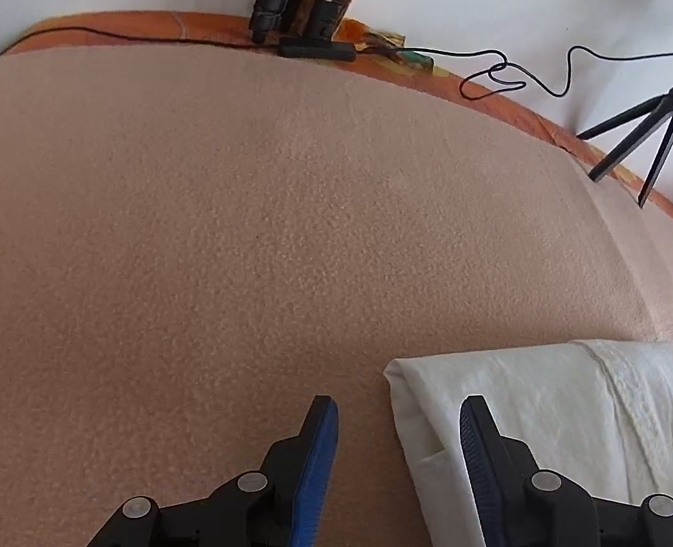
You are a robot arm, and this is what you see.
The folded tripod seen at (x=326, y=7) — depth?
Answer: approximately 28.3 centimetres
The wide pink blanket seen at (x=214, y=237) — depth?
Answer: approximately 17.5 centimetres
The spot at (x=227, y=414) — depth?
Answer: approximately 13.4 centimetres
The spot at (x=376, y=123) — depth?
Answer: approximately 27.2 centimetres
The spot at (x=353, y=204) — depth?
Answer: approximately 21.5 centimetres
The spot at (x=162, y=459) — depth?
Answer: approximately 11.7 centimetres
